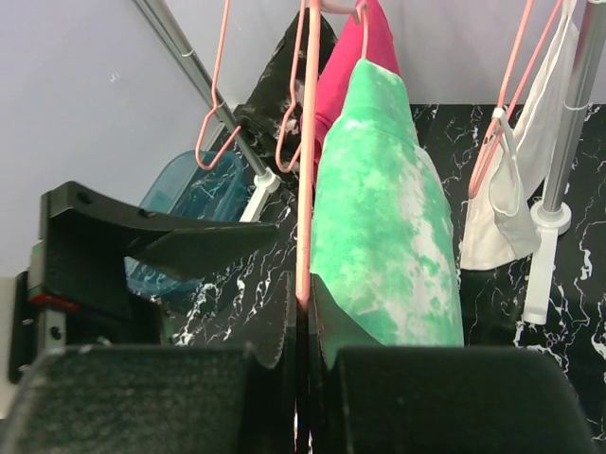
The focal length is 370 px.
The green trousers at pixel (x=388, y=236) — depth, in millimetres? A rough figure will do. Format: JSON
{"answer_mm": 218}

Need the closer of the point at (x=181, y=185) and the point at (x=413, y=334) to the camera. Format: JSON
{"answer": "point at (x=413, y=334)"}

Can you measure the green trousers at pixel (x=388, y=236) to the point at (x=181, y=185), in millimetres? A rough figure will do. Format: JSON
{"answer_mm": 857}

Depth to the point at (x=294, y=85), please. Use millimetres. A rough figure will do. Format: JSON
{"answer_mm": 524}

